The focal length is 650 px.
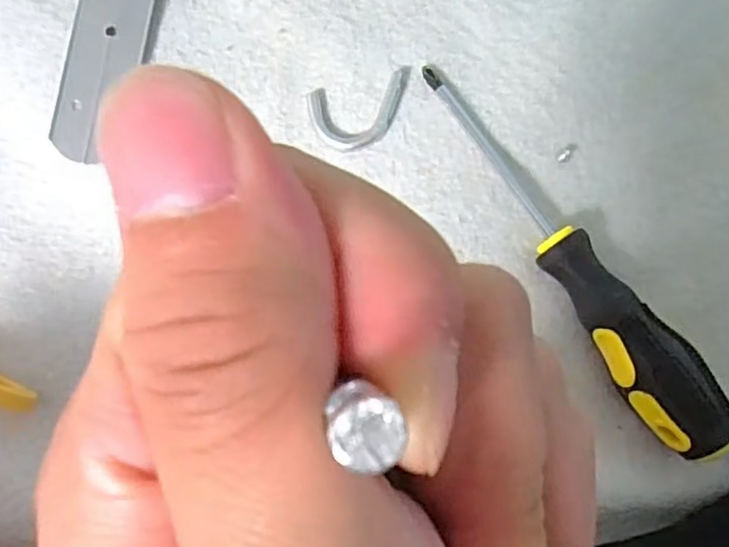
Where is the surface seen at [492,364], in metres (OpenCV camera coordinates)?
(0.015, 0.011, 0.076)

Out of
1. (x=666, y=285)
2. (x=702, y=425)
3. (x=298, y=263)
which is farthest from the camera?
(x=666, y=285)

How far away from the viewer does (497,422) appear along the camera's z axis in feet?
0.250

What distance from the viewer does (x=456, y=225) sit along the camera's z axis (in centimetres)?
29.3

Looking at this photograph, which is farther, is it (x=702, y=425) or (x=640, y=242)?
(x=640, y=242)

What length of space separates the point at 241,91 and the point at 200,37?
0.033 meters

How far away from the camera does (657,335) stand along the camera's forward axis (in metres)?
0.262

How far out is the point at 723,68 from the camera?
0.301 metres

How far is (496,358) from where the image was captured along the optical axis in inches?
3.01

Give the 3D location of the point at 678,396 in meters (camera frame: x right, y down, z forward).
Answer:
(0.124, 0.048, 0.257)

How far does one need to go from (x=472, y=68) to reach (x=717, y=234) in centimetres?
13.4

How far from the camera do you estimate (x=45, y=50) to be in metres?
0.305

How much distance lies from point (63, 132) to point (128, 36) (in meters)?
0.055

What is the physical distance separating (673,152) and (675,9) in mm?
70

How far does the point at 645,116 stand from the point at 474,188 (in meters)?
0.088

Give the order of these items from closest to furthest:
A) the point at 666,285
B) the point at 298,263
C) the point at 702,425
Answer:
the point at 298,263 → the point at 702,425 → the point at 666,285

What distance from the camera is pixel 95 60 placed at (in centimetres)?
30.2

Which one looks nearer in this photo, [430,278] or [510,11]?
[430,278]

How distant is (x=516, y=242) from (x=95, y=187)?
193mm

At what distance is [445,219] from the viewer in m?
0.294

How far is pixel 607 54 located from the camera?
308 millimetres

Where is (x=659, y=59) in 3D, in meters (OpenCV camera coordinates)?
(0.139, -0.101, 0.307)

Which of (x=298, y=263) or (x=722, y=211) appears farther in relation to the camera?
(x=722, y=211)
